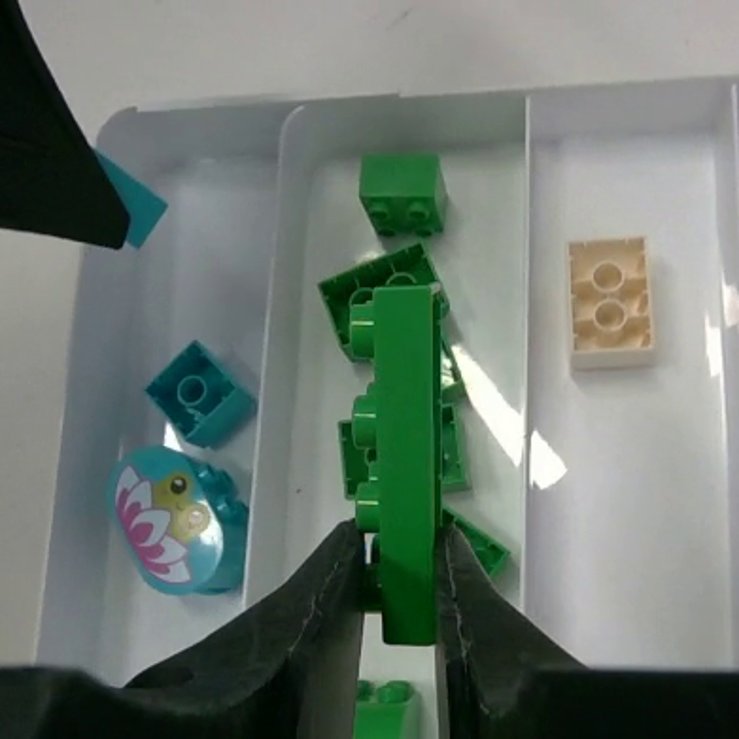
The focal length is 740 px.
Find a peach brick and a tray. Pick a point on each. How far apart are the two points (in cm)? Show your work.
Peach brick: at (613, 303), depth ≈ 28.8 cm
Tray: at (412, 110), depth ≈ 31.2 cm
Offset across the image ≈ 11.6 cm
Depth offset = 31.2 − 28.8 = 2.4 cm
Straight-line distance = √(offset across the image² + depth offset²) = √(11.6² + 2.4²) = 11.8 cm
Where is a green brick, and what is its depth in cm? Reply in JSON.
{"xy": [407, 416], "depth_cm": 12.6}
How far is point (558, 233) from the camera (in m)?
0.320
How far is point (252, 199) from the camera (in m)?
0.349
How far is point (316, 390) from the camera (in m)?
0.324
